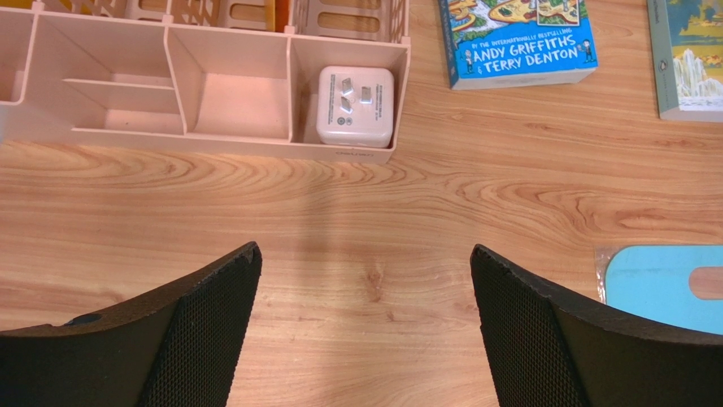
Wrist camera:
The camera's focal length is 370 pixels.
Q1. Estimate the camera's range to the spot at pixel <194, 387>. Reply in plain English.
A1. Relative to the camera, the spot at pixel <194, 387> sits at a depth of 9.2 cm.

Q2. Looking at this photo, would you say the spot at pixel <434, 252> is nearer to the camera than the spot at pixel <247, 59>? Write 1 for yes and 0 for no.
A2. 0

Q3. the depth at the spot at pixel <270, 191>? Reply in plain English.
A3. The spot at pixel <270, 191> has a depth from the camera of 31.9 cm.

